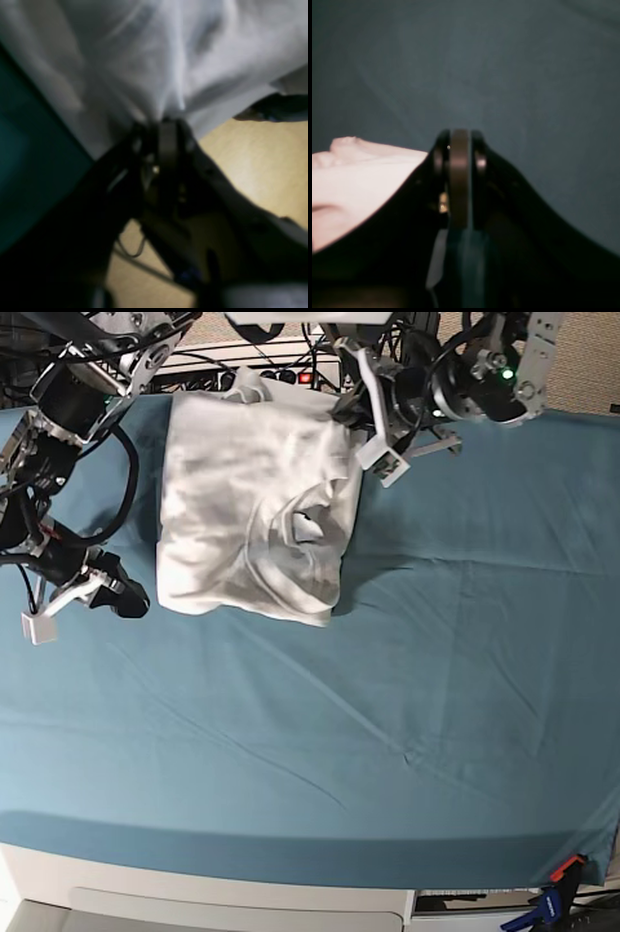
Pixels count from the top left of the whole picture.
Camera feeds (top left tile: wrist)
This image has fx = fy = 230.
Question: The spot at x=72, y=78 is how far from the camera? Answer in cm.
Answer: 10.6

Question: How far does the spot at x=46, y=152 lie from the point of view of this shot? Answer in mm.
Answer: 108

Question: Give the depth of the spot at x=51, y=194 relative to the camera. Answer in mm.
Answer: 112

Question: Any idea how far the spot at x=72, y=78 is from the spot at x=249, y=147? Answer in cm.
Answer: 107.9

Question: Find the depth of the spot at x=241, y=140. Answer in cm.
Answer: 104.9

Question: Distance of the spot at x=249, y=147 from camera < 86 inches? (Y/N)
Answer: Y.

